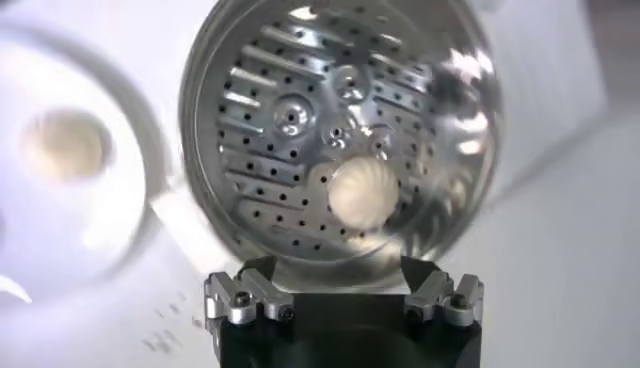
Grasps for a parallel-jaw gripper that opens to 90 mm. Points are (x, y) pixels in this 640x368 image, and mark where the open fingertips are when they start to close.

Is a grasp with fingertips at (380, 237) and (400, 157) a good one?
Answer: No

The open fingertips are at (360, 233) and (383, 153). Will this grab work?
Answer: Yes

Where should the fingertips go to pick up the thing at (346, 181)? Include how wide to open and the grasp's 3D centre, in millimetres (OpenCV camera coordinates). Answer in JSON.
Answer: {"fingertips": [[341, 228], [379, 152]], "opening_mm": 90, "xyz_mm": [39, 6, 346]}

